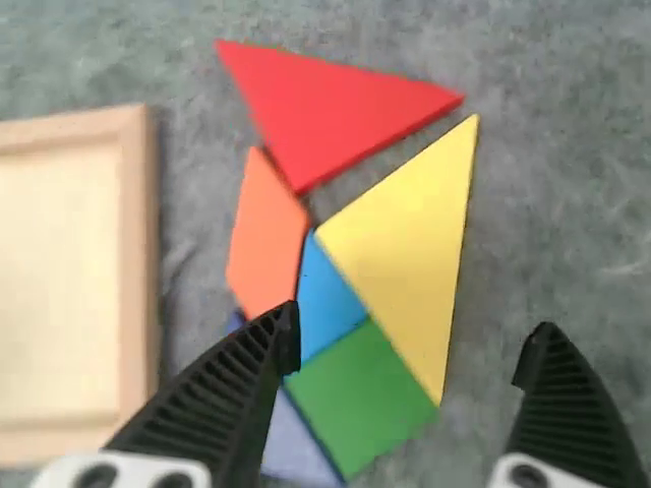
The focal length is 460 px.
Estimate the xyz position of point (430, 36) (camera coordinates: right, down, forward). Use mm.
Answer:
(36, -79, 175)

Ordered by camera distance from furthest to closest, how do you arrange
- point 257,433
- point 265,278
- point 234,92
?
point 234,92, point 265,278, point 257,433

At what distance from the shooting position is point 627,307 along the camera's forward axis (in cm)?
15.1

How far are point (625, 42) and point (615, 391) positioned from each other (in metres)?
0.123

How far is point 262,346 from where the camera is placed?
0.108 metres

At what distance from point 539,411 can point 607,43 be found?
144 millimetres

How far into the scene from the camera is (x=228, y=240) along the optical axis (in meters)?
0.169

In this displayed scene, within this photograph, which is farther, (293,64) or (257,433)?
(293,64)

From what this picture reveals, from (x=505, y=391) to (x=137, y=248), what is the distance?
0.445 ft

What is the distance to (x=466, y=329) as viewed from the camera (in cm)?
15.5

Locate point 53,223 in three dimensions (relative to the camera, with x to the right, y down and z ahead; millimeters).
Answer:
(-109, -8, 177)

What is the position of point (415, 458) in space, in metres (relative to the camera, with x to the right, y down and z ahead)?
(0.026, 0.070, 0.151)

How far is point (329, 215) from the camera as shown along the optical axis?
0.166m

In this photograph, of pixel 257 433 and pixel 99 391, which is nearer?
pixel 257 433

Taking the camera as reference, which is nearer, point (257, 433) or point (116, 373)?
point (257, 433)

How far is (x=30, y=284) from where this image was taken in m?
0.173

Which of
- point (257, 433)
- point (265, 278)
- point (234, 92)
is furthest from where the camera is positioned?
point (234, 92)

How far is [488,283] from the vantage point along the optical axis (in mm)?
157

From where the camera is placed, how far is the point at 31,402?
0.544 ft

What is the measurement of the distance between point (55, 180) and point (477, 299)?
0.166 meters

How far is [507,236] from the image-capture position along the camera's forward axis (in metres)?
0.158

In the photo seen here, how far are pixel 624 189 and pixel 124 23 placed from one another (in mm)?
201

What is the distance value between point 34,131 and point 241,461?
0.520 feet
